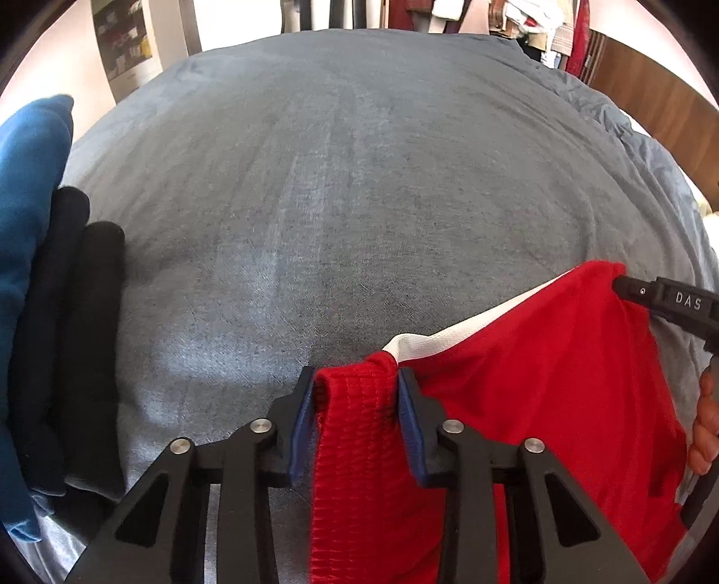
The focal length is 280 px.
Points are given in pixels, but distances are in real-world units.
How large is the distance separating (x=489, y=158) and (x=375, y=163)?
0.333ft

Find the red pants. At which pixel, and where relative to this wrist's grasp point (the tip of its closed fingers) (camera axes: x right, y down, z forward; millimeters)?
[539,382], offset (86, 2, -24)

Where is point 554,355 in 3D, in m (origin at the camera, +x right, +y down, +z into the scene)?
(0.099, 0.025, 0.112)

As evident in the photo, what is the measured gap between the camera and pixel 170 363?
0.109 m

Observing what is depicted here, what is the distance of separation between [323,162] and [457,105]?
209 mm

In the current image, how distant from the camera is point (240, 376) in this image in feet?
0.355

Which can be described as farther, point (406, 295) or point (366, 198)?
point (366, 198)

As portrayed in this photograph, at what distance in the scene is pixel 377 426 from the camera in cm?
9.6

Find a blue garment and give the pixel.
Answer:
(27, 224)

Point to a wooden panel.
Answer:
(651,103)

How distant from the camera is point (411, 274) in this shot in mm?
132

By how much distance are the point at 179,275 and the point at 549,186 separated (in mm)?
282

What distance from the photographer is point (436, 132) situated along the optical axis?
0.660ft

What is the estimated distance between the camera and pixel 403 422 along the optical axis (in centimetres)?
8.7

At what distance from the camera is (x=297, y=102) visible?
22.8cm

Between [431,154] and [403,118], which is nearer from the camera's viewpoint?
[431,154]

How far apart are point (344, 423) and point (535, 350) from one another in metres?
0.094

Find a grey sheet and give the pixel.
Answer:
[337, 179]

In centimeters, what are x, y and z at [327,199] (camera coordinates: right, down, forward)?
(-1.7, -6.2, 15.3)

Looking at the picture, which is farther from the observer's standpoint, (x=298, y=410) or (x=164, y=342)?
(x=164, y=342)

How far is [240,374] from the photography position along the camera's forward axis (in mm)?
109
